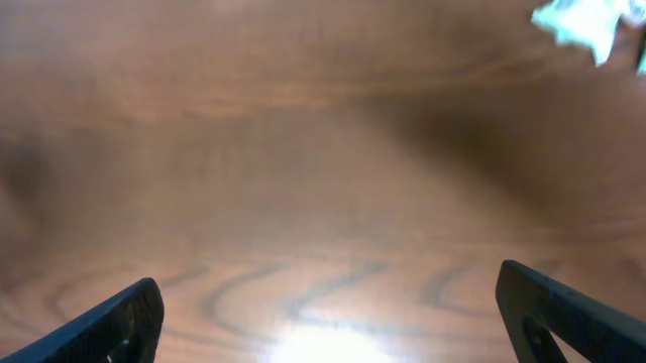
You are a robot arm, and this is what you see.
I'd like the distance from the camera to the teal packet at pixel 580,23.
A) 63.2 cm B) 7.7 cm C) 15.6 cm D) 31.4 cm
Answer: D
In the image from the wrist camera, what shift lines the gripper up on the teal packet at pixel 580,23?
A) left: 25.0 cm, up: 7.9 cm B) right: 25.0 cm, down: 7.9 cm C) left: 25.0 cm, down: 7.9 cm D) right: 25.0 cm, up: 7.9 cm
Answer: D
